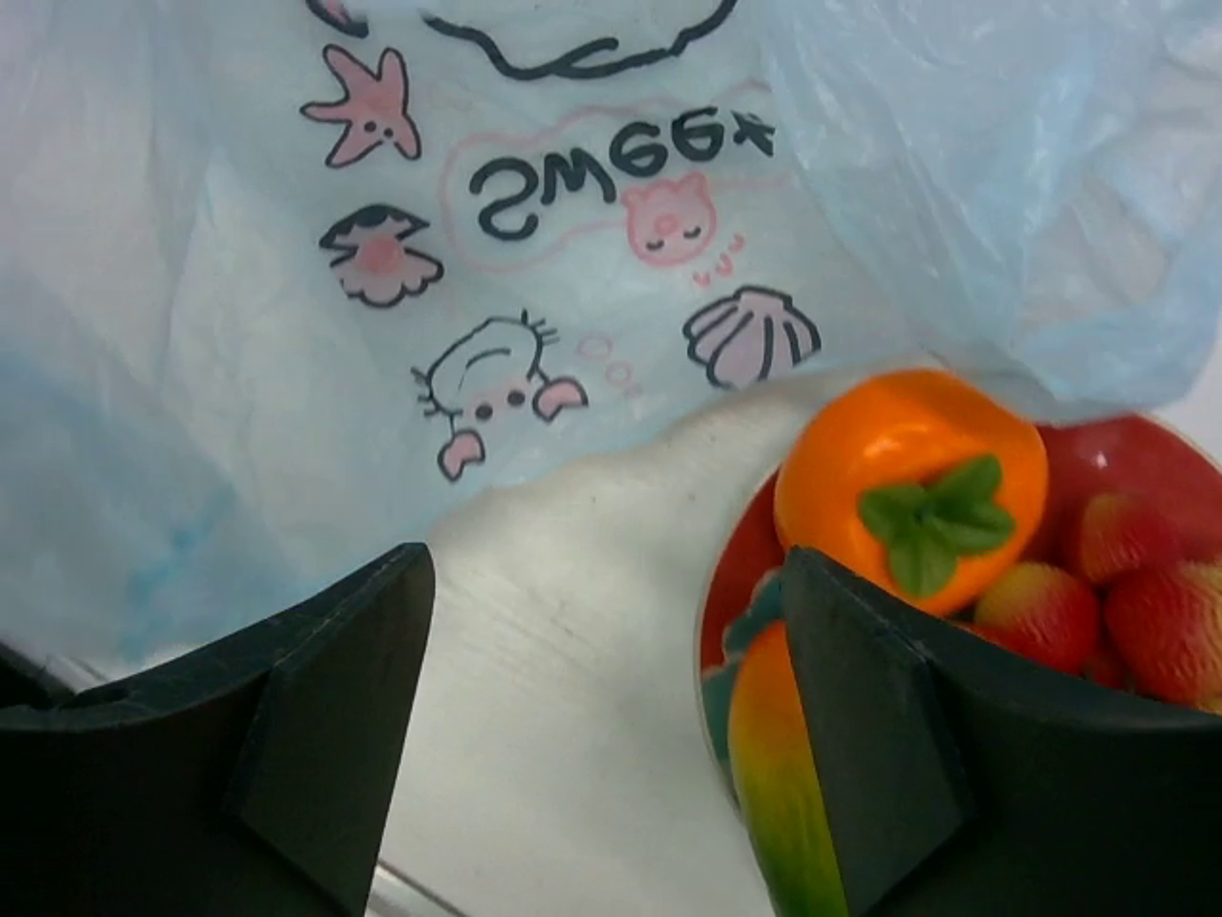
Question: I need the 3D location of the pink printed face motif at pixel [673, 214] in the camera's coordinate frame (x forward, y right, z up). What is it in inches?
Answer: (11.7, 1.0, 3.7)

